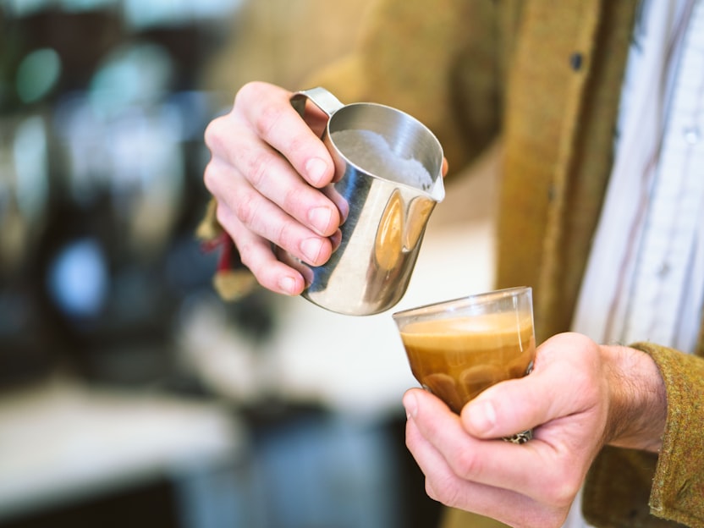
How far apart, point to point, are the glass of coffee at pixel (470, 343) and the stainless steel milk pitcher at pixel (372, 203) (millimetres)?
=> 92 millimetres.
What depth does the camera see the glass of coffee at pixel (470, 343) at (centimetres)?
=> 58.5 centimetres.
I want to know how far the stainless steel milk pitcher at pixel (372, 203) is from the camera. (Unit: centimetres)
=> 60.6 centimetres.
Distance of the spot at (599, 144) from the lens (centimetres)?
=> 78.3 centimetres.
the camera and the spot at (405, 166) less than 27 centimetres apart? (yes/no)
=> No.
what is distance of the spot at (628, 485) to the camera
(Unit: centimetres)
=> 73.0 centimetres.
